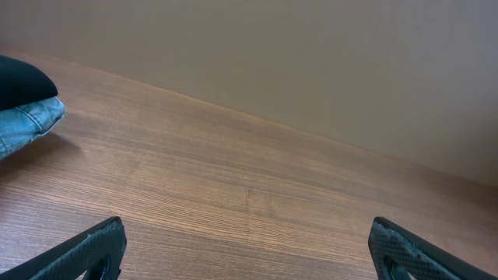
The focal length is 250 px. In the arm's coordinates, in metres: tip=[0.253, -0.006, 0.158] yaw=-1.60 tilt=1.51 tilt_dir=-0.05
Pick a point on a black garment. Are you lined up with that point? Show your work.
Black garment: at (26, 85)
Where the gripper would land if lowered vertically: below the picture
Error right in the picture ≈ -0.223 m
Error up in the picture ≈ 0.197 m
Picture right, in the arm's axes = (cos(yaw), sin(yaw)) = (cos(-1.60), sin(-1.60)) = (-0.029, -1.000)
Picture up, in the arm's axes = (-sin(yaw), cos(yaw)) = (1.000, -0.029)
Move = error right × picture right + error up × picture up = -0.223 × (-0.029, -1.000) + 0.197 × (1.000, -0.029) = (0.203, 0.217) m
Goal = tip + move = (0.253, -0.006) + (0.203, 0.217) = (0.456, 0.211) m
Distance to move = √(0.203² + 0.217²) = 0.297 m
Lined up (within 0.02 m)? 0.297 ≥ 0.02, so no
